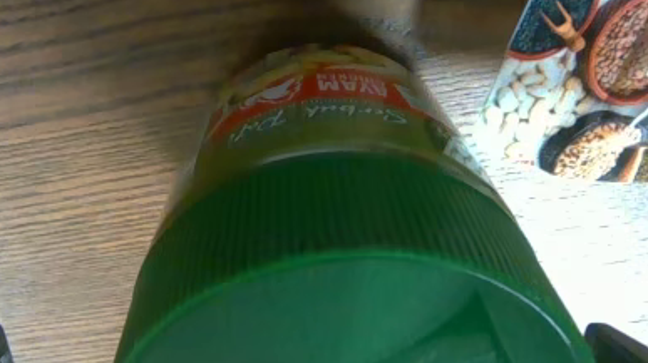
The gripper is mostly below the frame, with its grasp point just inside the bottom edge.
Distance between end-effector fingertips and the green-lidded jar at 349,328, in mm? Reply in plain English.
The distance separating the green-lidded jar at 349,328 from the fingertips is 36mm.
